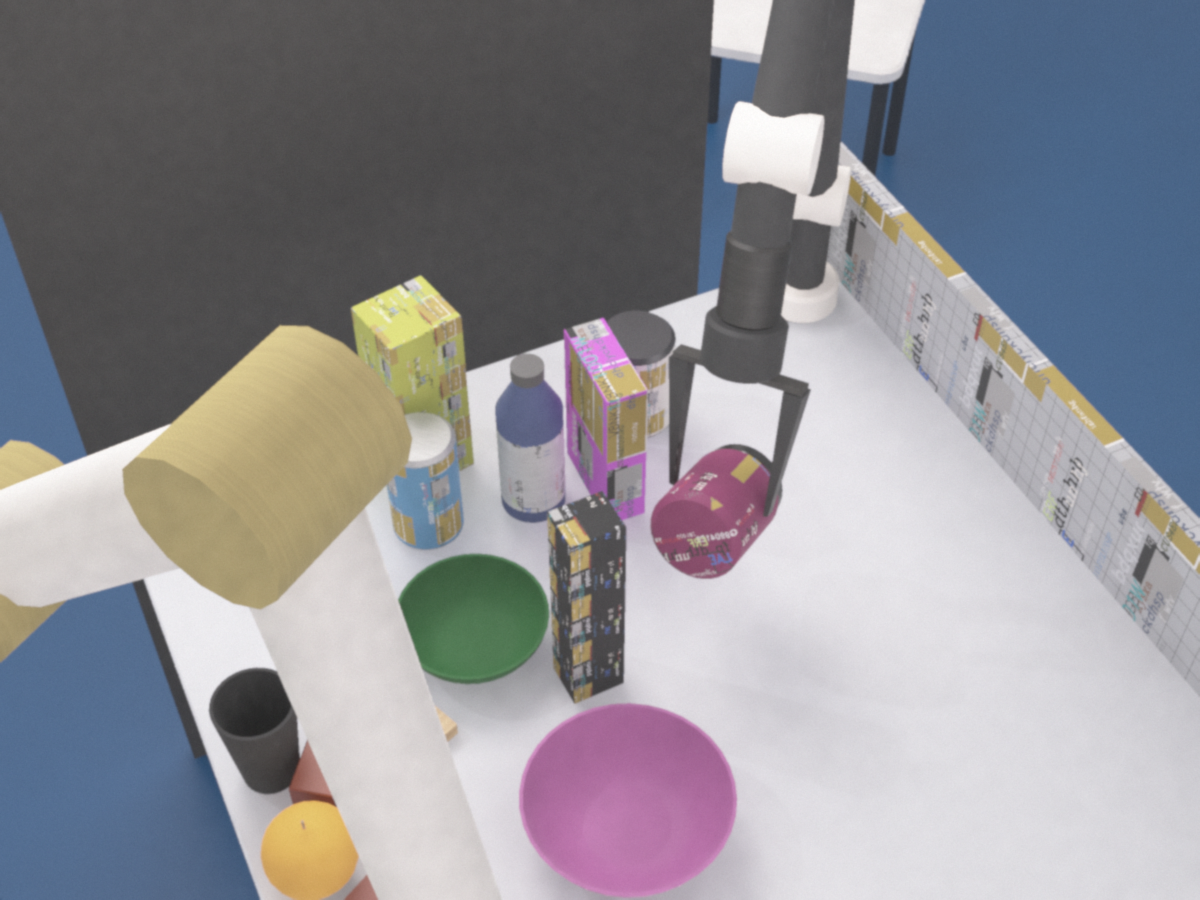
| depth reading for the box at pixel (606, 417) | 1.4m |
| more remote of the spot at (648, 890) and the bottle at pixel (530, 442) | The bottle at pixel (530, 442) |
| depth reading for the jar at pixel (714, 512) | 1.3m |
| the bowl at pixel (474, 617) camera depth | 1.4m |
